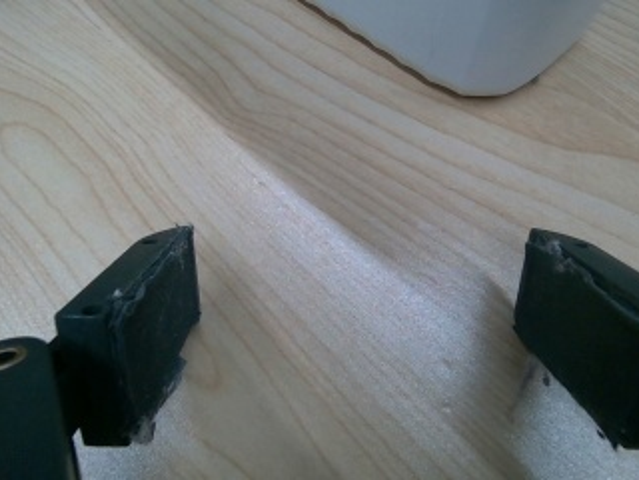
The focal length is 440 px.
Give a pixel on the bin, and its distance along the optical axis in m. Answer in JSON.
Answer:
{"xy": [470, 41], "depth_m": 0.113}

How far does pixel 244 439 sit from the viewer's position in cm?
8.9

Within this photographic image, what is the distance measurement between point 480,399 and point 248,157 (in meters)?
0.085

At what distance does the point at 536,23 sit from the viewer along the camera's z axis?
108mm

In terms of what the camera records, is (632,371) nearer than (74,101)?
Yes

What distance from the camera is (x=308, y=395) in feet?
0.307

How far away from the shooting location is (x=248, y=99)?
0.134m

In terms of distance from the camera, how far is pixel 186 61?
0.465 ft

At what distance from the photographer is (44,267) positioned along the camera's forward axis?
4.23 inches

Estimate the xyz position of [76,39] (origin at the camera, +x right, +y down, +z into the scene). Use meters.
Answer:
(-0.082, -0.068, 0.147)

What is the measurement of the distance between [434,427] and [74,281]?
90mm

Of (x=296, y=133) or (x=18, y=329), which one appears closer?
(x=18, y=329)

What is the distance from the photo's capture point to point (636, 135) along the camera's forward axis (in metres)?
0.127

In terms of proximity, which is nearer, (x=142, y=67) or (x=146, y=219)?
(x=146, y=219)

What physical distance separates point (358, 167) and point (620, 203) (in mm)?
72

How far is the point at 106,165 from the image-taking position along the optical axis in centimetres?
12.2

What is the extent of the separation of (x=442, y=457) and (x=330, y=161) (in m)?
0.078

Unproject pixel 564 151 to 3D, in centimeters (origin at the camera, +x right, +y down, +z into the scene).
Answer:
(7.1, -2.6, 12.4)
